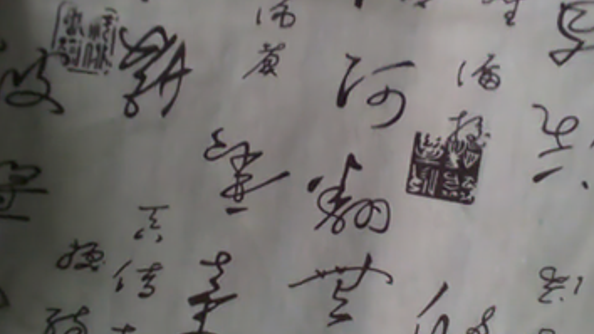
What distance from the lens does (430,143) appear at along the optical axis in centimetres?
34.1

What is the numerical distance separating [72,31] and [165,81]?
0.048 meters

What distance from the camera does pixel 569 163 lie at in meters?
0.336

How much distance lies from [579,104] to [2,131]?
0.262 meters

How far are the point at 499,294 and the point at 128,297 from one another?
167 millimetres

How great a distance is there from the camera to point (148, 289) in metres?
0.347

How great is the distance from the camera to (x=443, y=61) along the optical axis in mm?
343

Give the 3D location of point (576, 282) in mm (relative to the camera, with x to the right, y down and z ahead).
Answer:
(126, 52, 333)

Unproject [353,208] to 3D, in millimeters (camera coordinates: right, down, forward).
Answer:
(26, 19, 342)

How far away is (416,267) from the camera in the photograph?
0.339 meters

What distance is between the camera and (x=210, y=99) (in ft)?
1.149

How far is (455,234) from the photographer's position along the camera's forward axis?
33.8cm

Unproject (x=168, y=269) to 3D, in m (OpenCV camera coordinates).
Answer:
(-0.058, 0.046, 0.347)

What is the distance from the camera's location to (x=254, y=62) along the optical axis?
35.0 cm

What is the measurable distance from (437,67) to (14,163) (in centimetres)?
19.7

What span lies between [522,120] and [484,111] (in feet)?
0.059

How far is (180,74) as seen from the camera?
0.352 metres

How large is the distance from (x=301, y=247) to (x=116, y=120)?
0.102 meters
